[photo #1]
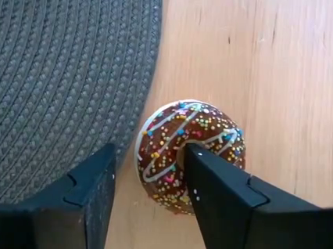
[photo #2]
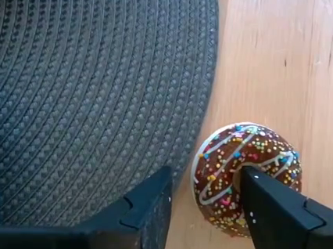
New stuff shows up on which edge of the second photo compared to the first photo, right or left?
left

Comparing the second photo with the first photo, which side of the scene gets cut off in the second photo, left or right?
right

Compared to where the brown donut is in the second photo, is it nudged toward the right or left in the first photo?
left

